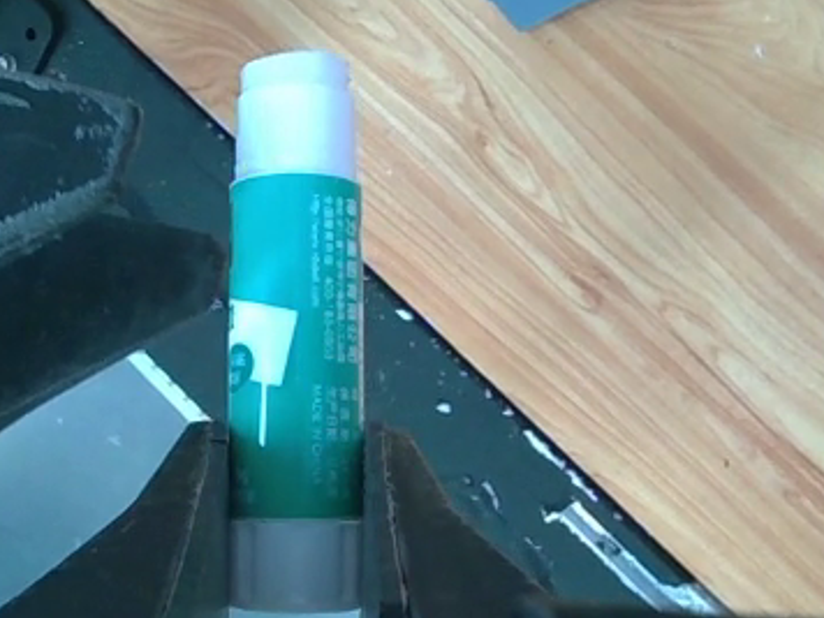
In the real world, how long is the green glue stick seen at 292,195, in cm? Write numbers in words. Eight centimetres.
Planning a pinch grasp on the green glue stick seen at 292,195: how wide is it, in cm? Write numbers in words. Two centimetres.
